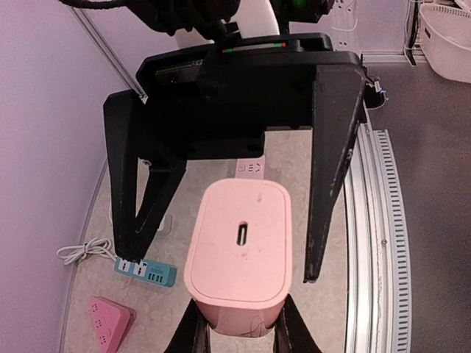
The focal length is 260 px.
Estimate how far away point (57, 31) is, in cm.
58.6
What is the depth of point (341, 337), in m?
0.388
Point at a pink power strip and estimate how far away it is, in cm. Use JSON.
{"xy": [113, 319], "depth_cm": 47.9}
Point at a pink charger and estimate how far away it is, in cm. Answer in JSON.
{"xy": [239, 261], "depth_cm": 6.3}
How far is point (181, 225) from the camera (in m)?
0.603
